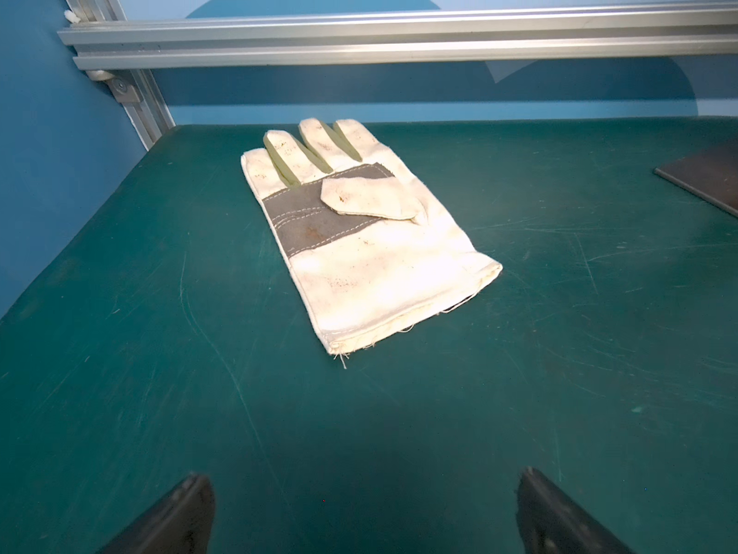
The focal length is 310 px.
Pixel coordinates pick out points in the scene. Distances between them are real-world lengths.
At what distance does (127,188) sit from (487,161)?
33.1cm

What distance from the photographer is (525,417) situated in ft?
0.491

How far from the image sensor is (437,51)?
294mm

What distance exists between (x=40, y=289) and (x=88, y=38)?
0.245 metres

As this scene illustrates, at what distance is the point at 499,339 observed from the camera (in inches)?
6.92

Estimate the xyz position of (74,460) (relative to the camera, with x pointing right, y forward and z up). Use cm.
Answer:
(-14.3, 14.3, -8.3)

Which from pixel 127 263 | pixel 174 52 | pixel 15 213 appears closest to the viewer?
pixel 127 263

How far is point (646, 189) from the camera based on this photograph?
257 millimetres

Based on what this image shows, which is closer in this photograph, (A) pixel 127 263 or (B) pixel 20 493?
(B) pixel 20 493

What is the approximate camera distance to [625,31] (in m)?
0.281

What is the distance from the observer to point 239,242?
9.16 inches

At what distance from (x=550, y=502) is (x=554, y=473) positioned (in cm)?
7.6

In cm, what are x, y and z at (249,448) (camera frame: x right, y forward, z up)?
(-5.7, 14.4, -7.7)

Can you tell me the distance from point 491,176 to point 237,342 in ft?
0.774

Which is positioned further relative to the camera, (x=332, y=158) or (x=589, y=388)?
(x=332, y=158)

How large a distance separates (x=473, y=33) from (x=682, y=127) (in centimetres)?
22.5

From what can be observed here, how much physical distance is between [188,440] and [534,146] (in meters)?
0.345

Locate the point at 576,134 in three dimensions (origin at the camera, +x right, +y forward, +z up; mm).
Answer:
(202, 313, 130)

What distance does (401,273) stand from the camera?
199 millimetres

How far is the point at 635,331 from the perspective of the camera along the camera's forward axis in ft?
0.582

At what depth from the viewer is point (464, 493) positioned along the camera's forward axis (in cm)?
13.1

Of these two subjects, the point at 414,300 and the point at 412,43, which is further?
the point at 412,43

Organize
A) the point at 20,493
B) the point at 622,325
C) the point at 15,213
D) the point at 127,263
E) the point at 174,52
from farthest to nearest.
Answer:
the point at 174,52 > the point at 15,213 > the point at 127,263 > the point at 622,325 > the point at 20,493
